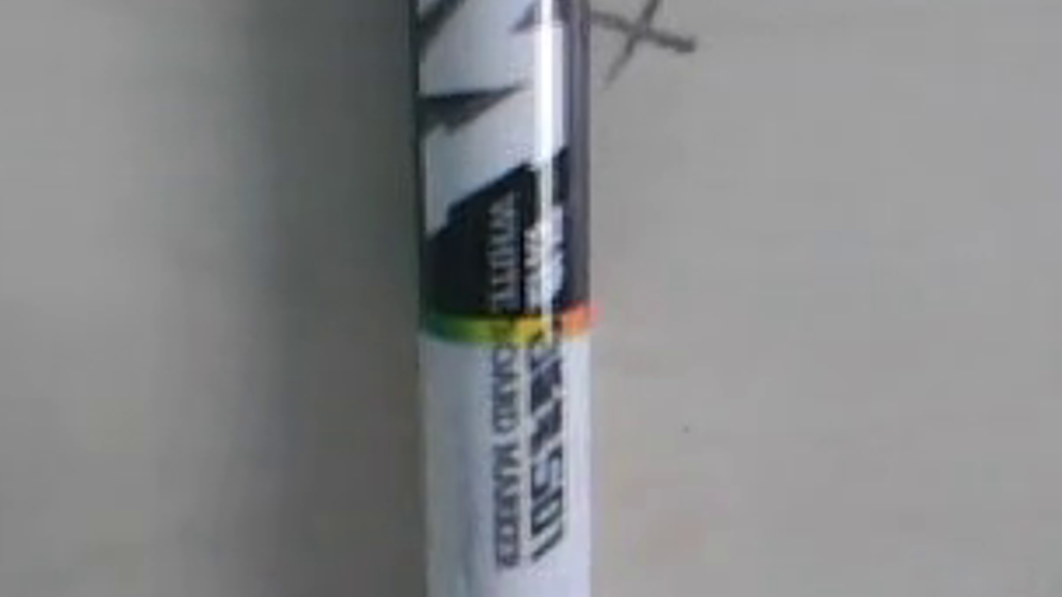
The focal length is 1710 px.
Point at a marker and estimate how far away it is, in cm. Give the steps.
Location: (511, 427)
Edge pixels: (421, 369), (588, 365)
Apparent size = √((588 - 421)² + (369 - 365)²) = 167 px
Actual size ≈ 1.4 cm
Distance from the camera = focal length · actual size / apparent size = 1710 · 1.4 / 167 = 14.3 cm
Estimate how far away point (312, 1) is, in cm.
14.7
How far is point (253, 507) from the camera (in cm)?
16.4
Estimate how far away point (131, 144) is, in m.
0.15
